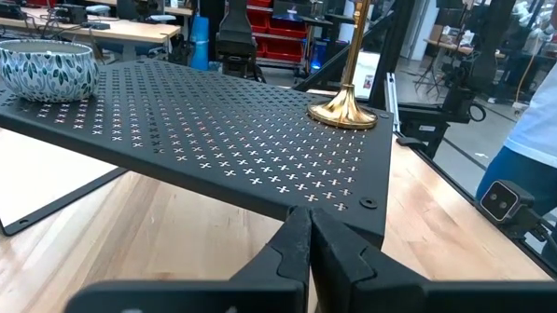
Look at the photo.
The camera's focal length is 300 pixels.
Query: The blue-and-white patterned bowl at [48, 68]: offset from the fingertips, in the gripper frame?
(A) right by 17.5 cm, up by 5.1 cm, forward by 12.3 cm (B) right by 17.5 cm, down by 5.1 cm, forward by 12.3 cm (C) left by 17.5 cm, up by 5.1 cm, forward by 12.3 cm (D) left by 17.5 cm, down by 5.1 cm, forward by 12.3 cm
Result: C
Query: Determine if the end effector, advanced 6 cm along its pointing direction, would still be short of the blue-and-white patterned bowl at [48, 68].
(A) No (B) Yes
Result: B
